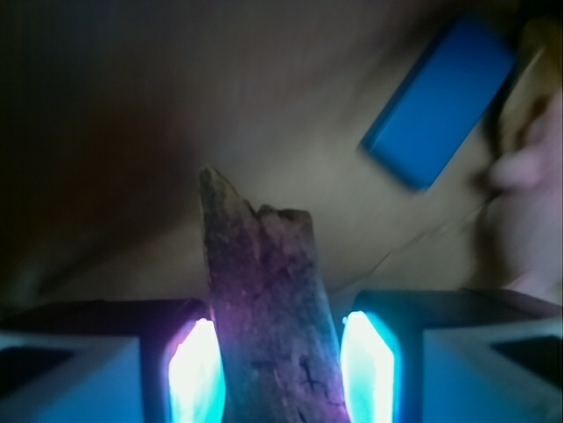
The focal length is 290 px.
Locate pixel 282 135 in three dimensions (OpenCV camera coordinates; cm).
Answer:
(0.5, -3.0, 10.7)

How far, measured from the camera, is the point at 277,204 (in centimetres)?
11.0

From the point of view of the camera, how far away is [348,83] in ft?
0.350

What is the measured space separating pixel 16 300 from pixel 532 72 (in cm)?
20.4

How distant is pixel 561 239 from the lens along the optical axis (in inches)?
3.28

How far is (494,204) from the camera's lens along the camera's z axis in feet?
0.371

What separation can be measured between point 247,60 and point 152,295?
8.7 centimetres

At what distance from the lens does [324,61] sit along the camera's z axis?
0.333 ft

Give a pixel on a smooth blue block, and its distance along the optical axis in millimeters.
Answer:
(441, 100), 99 millimeters

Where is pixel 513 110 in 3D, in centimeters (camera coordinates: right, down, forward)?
(9.2, -3.9, 10.0)

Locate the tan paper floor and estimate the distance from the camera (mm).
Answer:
(265,106), 103 mm

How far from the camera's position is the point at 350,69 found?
10.5 cm

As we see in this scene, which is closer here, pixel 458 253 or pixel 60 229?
pixel 60 229

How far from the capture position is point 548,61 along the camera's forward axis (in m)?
0.089

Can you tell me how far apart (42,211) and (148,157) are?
4.0cm

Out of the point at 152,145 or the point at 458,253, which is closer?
the point at 152,145

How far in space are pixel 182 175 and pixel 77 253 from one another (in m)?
0.047

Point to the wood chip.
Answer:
(269, 308)

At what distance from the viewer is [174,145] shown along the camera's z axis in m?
0.098
